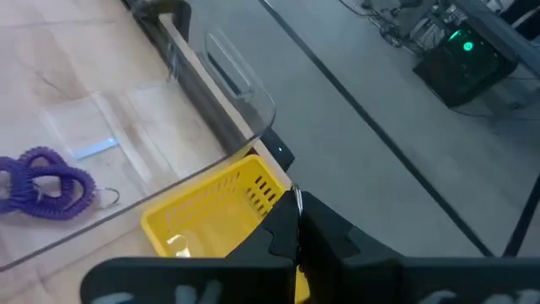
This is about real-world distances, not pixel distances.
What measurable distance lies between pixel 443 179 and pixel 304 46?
1.300 m

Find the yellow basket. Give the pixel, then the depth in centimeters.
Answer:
[221,214], 26.7 centimeters

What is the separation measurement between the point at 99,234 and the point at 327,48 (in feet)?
6.897

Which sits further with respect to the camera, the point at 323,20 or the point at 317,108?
the point at 323,20

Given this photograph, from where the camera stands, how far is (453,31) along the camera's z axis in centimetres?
207.1

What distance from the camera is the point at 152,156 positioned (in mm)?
275

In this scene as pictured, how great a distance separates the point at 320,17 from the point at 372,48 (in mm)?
510

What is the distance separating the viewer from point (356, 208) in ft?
4.674

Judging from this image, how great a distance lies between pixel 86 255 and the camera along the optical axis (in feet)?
0.710

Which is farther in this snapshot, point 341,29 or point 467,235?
point 341,29

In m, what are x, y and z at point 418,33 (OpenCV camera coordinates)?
(1.428, -1.170, 2.650)

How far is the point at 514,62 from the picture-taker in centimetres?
185.7

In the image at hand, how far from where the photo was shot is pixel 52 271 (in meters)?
0.205

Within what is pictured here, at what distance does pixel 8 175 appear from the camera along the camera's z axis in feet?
0.715

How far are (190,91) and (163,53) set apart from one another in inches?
2.64

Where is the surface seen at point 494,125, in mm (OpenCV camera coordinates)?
(1942, -245, 2361)

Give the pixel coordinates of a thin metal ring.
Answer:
(299, 200)

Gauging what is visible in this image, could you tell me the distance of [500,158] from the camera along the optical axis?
7.030 ft

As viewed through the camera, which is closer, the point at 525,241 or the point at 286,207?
the point at 286,207
